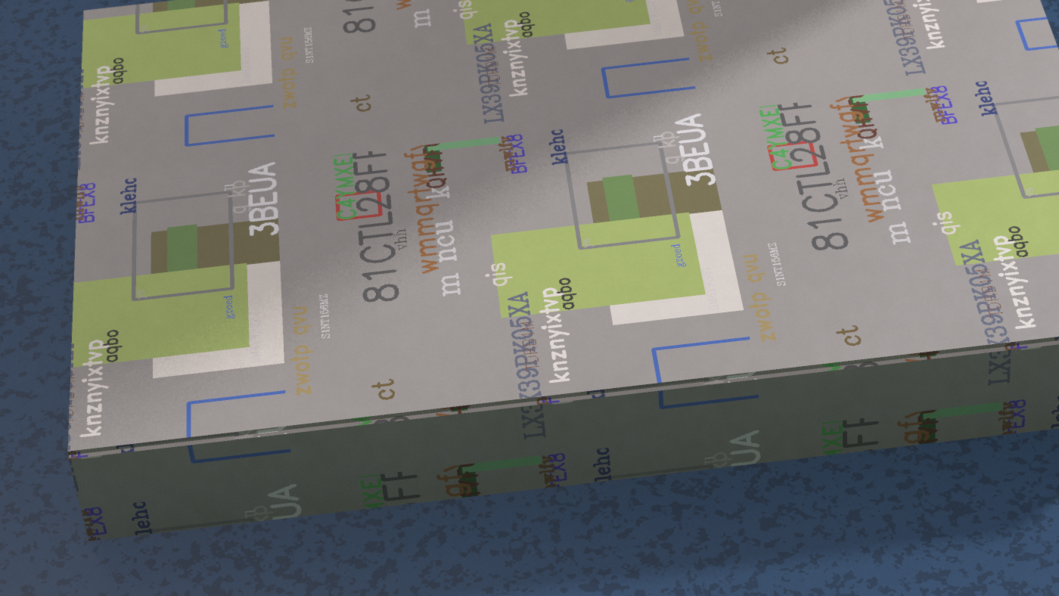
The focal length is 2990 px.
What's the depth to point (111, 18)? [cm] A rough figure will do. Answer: 64 centimeters.
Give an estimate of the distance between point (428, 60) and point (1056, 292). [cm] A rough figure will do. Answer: 14 centimeters.
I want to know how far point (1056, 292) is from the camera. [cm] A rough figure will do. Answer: 55 centimeters.
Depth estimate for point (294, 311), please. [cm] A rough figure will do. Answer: 56 centimeters.
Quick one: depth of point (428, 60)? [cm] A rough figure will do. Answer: 62 centimeters.
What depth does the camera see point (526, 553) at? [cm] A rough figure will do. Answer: 54 centimeters.
